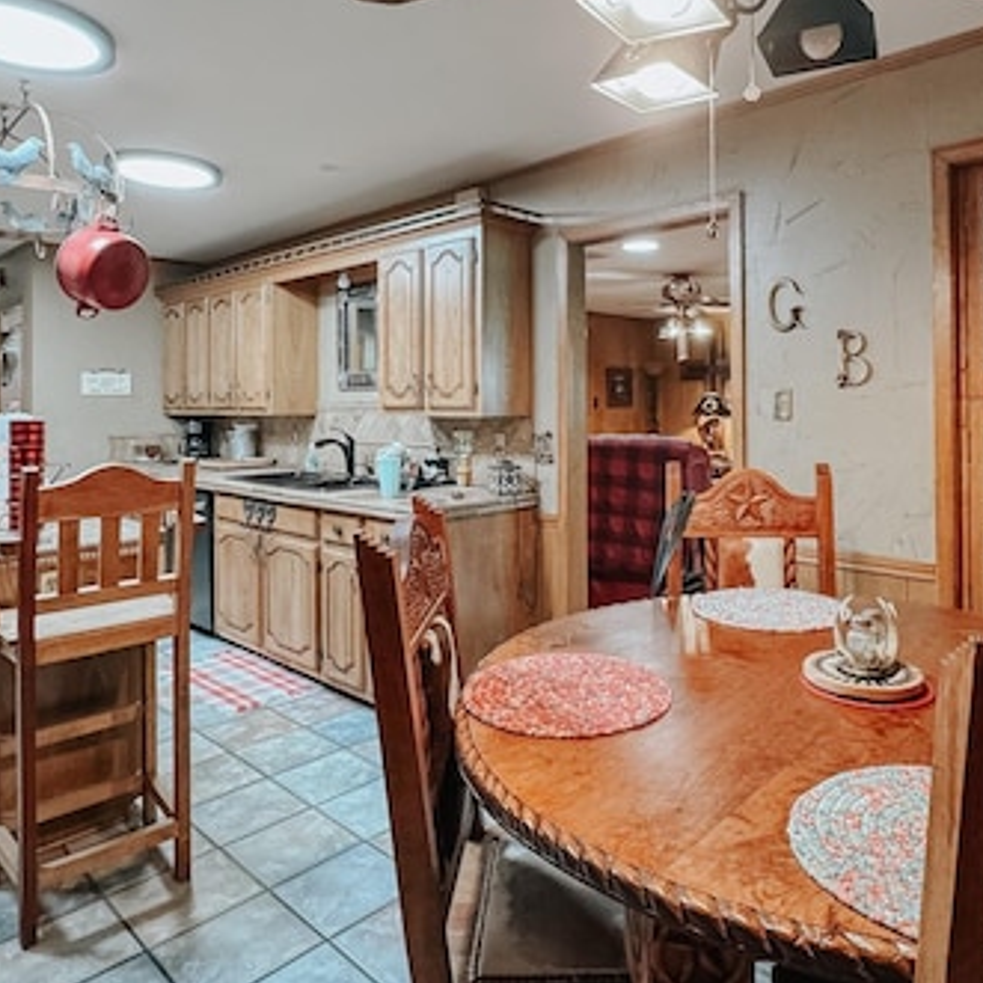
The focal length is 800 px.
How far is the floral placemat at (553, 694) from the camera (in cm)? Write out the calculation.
Edge pixels: (461, 694), (672, 694)
Real span ≈ 34.9 cm
Span in pixels = 672 − 461 = 211 px
Depth = focal length × real span / span in pixels = 800 × 34.9 / 211 = 132.3 cm
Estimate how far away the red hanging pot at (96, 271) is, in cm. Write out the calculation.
Edge pixels: (101, 216), (100, 312)
Real span ≈ 27.0 cm
Span in pixels = √((101 − 100)² + (312 − 216)²) = 96 px
Depth = focal length × real span / span in pixels = 800 × 27.0 / 96 = 225.0 cm
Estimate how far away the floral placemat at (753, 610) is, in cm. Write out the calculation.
Edge pixels: (689, 607), (841, 607)
Real span ≈ 35.0 cm
Span in pixels = 841 − 689 = 152 px
Depth = focal length × real span / span in pixels = 800 × 35.0 / 152 = 184.2 cm
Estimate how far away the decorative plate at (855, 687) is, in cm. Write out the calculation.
Edge pixels: (801, 669), (928, 691)
Real span ≈ 21.5 cm
Span in pixels = √((928 − 801)² + (691 − 669)²) = 129 px
Depth = focal length × real span / span in pixels = 800 × 21.5 / 129 = 133.3 cm
